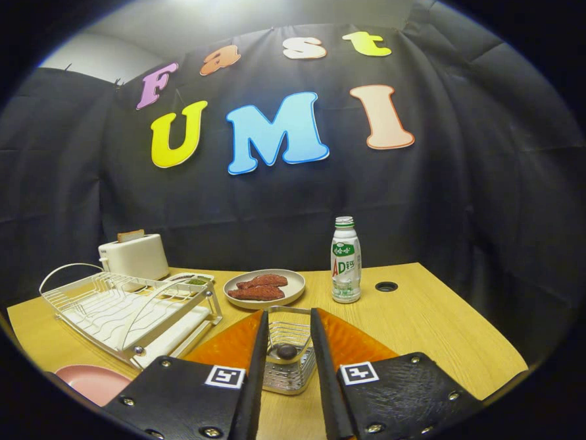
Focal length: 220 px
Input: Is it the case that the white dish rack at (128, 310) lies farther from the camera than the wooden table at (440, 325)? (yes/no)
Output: yes
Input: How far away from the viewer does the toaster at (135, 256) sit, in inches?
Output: 19.7 inches
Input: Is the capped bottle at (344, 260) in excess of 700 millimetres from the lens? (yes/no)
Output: no
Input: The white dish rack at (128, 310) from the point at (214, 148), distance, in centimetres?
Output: 65.0 centimetres
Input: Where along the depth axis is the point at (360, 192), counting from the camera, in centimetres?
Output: 62.2 centimetres
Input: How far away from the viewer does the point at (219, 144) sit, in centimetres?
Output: 70.3 centimetres
